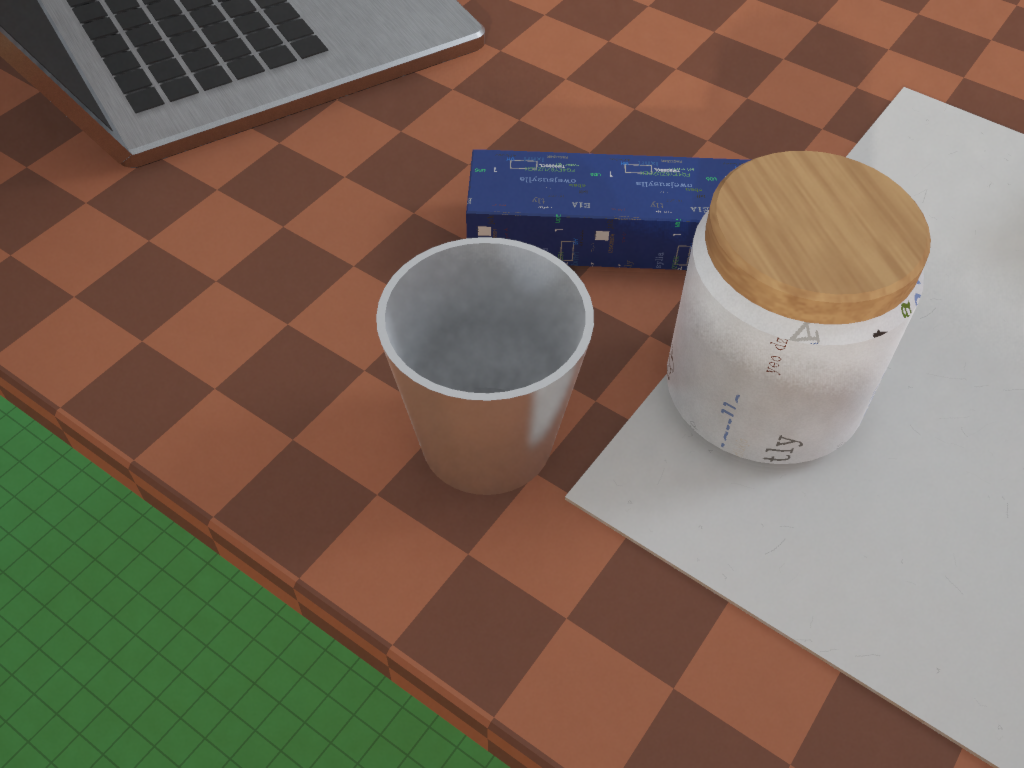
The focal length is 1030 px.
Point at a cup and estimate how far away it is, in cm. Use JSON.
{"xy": [485, 345], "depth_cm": 42.5}
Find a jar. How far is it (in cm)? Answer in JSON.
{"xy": [794, 304], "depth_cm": 34.8}
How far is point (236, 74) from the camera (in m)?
0.560
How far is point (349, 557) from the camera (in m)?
0.395
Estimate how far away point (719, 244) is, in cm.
36.0
